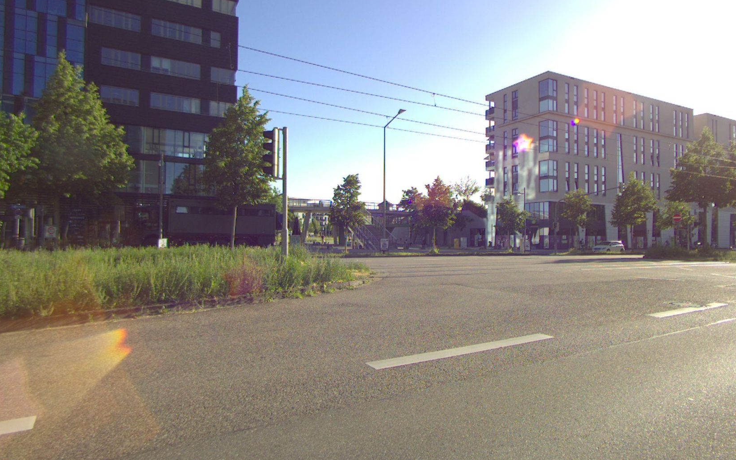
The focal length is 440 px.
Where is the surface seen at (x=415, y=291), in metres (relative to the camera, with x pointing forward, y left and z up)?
(9.88, -1.07, -1.32)

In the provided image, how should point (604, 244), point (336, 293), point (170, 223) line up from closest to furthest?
point (336, 293)
point (170, 223)
point (604, 244)

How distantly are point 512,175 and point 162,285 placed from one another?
2718 inches

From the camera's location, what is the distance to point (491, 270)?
14.7 metres

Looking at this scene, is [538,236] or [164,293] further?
[538,236]

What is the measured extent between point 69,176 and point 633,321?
28500 mm

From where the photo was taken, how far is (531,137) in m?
66.9

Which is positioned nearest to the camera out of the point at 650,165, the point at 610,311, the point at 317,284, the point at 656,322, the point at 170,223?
the point at 656,322

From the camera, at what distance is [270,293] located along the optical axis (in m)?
9.04

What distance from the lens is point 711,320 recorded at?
726 centimetres

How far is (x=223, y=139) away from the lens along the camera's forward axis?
29033 mm

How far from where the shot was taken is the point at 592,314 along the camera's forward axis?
7601 mm

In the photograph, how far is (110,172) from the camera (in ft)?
87.1

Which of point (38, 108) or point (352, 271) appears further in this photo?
point (38, 108)

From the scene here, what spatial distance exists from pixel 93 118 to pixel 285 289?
878 inches

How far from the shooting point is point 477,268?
15.5m

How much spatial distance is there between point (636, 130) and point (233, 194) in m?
73.7

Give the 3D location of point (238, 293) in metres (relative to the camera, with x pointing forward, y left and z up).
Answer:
(8.38, 2.49, -1.17)

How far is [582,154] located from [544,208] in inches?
446

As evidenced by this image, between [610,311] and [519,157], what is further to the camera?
[519,157]

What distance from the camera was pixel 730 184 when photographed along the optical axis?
37.3 meters

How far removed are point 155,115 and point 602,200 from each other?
65138 mm

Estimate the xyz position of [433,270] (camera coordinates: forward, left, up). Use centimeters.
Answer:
(1416, -210, -126)
